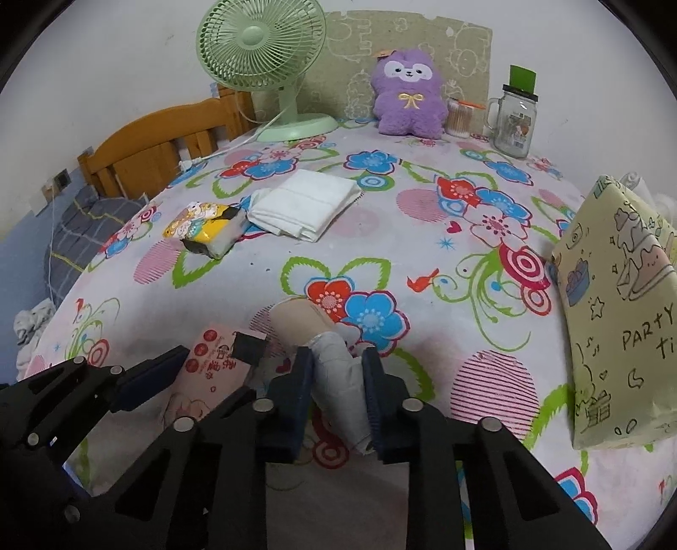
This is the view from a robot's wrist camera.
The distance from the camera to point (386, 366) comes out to 5.3 inches.
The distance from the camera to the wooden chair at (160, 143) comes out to 23.0 inches.
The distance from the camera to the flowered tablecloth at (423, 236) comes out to 8.1 inches.
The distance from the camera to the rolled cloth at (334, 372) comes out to 4.5 inches.
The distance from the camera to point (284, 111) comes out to 16.4 inches.
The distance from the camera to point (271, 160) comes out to 13.7 inches.
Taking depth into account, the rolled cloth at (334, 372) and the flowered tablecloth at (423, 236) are 5.6 inches apart.
